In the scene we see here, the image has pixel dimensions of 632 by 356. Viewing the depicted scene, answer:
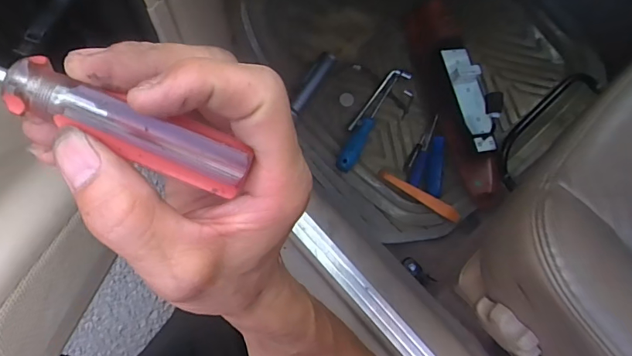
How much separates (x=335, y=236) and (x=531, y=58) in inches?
17.95

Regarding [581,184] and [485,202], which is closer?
[581,184]

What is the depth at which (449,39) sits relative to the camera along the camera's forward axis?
2.162 ft

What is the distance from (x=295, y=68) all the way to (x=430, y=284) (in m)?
0.390

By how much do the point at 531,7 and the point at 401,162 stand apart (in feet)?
1.123

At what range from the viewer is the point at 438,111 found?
67.6 cm

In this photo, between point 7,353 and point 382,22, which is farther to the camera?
point 382,22

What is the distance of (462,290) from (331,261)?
0.182m

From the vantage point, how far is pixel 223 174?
151mm

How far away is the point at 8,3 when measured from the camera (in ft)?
1.074

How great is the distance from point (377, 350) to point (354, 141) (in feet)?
0.984

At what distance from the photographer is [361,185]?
65.3cm

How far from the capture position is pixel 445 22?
65.7 centimetres

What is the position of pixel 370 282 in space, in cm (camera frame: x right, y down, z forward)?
(6.4, 12.4, 51.7)

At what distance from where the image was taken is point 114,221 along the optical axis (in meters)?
0.142

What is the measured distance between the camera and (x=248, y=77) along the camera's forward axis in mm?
145

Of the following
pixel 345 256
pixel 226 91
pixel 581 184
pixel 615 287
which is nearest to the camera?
pixel 226 91

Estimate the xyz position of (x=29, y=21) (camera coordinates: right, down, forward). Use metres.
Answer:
(-0.228, -0.125, 0.339)

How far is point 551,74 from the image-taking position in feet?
2.431

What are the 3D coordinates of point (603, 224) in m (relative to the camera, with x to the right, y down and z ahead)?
(0.267, 0.043, 0.407)

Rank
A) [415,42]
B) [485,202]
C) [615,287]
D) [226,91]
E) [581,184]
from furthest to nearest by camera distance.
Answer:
[415,42]
[485,202]
[581,184]
[615,287]
[226,91]

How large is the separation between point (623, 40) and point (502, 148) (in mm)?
208
